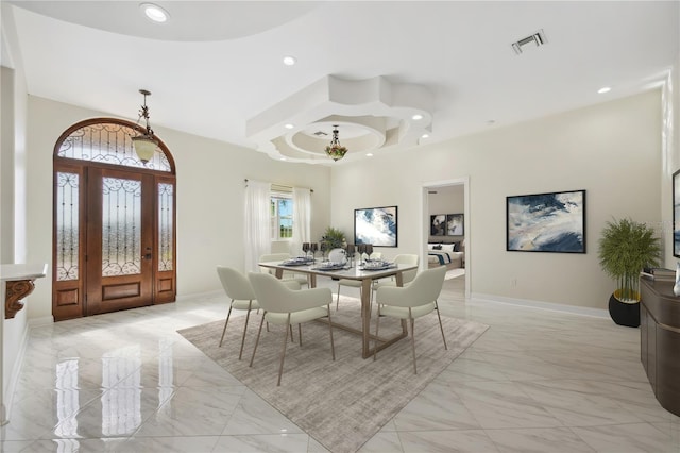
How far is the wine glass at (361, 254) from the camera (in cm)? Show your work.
Edge pixels: (361, 243), (362, 265)
True size ≈ 27.5 cm
Size in pixels = √((362 - 361)² + (265 - 243)²) = 22 px
Focal length ≈ 290 px
Depth = focal length · true size / size in pixels = 290 · 27.5 / 22 = 362.5 cm
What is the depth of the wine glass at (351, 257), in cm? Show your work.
Edge pixels: (351, 243), (351, 267)
True size ≈ 29.2 cm
Size in pixels = 267 - 243 = 24 px
Depth = focal length · true size / size in pixels = 290 · 29.2 / 24 = 352.8 cm
